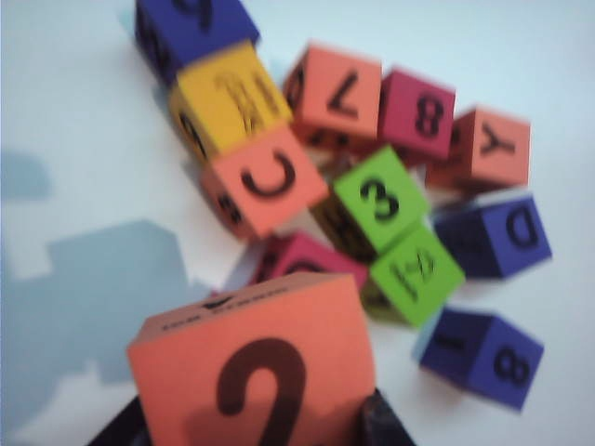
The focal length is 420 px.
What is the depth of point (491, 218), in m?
0.283
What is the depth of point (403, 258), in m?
0.256
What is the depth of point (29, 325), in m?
0.226
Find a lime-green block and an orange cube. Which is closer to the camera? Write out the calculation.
Lime-green block: at (376, 190), depth ≈ 25.5 cm
Orange cube: at (248, 366), depth ≈ 8.7 cm
Depths: 8.7 < 25.5
Answer: orange cube
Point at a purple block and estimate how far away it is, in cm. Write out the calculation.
Location: (476, 348)
Opposite edges: (468, 390), (498, 316)
Size in the image = √((498 - 468)² + (390 - 316)²) = 80 px
Actual size ≈ 5.0 cm
Distance = focal length · actual size / size in the image = 420 · 5.0 / 80 = 26.2 cm
